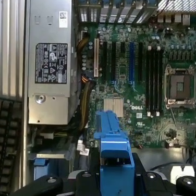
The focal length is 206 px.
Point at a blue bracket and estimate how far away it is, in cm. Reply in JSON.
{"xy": [113, 142], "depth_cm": 11.7}
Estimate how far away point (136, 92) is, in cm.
47.5
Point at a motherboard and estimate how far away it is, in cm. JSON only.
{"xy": [160, 83], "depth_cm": 47.6}
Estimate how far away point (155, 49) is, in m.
0.469
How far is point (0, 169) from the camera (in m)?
0.455
